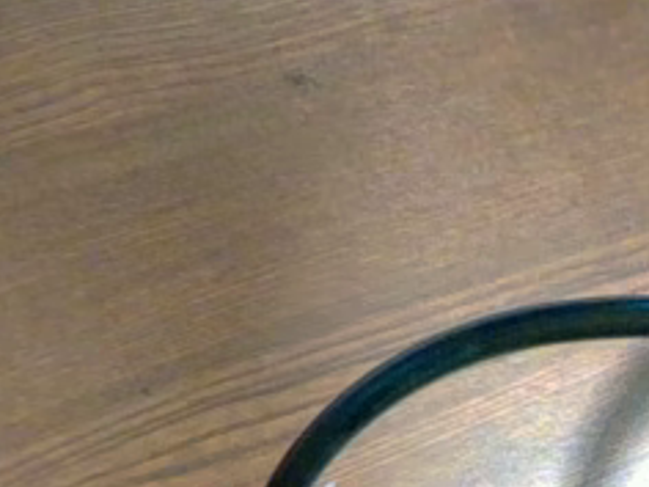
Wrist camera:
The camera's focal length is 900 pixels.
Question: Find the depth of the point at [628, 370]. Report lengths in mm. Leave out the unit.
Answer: 445

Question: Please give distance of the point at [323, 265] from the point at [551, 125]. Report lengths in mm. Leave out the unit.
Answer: 150

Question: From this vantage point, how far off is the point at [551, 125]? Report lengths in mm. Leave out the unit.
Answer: 473

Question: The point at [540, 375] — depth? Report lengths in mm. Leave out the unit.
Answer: 431

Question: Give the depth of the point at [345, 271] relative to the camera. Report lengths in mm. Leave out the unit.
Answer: 420

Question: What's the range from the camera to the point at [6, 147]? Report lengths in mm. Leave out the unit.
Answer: 394

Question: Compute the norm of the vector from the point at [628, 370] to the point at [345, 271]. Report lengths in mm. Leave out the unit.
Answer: 149

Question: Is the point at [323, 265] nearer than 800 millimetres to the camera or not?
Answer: yes

